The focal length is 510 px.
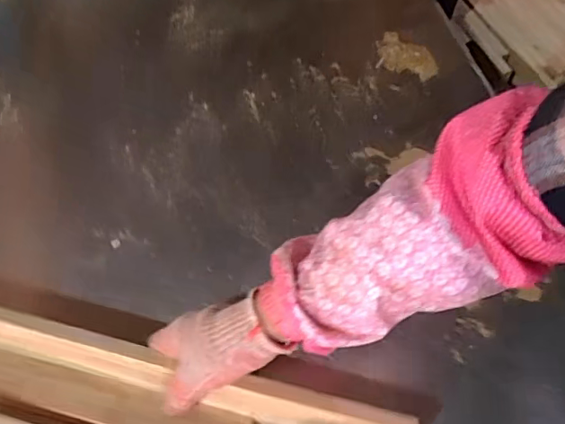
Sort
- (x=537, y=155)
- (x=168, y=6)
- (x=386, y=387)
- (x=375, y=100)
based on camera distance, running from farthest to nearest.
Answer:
(x=168, y=6) → (x=375, y=100) → (x=386, y=387) → (x=537, y=155)

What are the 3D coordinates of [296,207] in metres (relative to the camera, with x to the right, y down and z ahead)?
(0.016, -0.004, 0.597)

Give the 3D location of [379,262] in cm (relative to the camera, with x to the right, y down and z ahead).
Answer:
(6.9, 3.7, 37.0)

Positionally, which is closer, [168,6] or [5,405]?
[5,405]

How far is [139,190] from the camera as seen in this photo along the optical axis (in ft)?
1.974

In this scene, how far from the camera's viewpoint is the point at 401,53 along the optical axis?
0.688 metres

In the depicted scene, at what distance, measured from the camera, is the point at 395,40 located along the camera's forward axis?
69.1cm

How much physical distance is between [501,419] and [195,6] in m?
0.641

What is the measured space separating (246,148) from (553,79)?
0.645 m

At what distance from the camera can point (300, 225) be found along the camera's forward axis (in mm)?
586

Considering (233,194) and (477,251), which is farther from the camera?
(233,194)

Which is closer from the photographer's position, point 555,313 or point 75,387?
point 75,387

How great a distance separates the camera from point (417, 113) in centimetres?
66.9

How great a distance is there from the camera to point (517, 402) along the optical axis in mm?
516

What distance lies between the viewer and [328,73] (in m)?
0.685

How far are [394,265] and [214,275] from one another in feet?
0.826

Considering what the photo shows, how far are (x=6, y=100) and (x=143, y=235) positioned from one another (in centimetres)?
28.8

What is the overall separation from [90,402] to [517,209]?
388 mm

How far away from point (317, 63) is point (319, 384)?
16.20 inches

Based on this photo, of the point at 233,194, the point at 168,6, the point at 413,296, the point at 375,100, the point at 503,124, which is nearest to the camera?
the point at 503,124

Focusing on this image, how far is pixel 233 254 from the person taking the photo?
56.8 centimetres

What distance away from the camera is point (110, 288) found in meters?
0.558

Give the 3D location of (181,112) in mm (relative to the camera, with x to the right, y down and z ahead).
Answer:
(-133, -130, 664)
